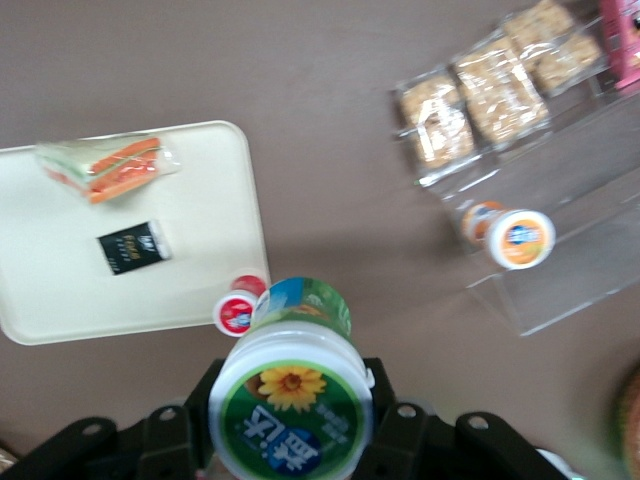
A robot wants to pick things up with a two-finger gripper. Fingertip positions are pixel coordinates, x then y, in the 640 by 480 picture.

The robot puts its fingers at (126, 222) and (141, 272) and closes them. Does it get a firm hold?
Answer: Yes

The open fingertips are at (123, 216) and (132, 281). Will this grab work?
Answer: Yes

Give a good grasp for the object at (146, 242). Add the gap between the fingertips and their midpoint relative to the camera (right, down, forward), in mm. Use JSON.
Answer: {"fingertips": [[126, 219], [148, 272]], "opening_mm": 77, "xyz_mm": [-250, 8, 513]}

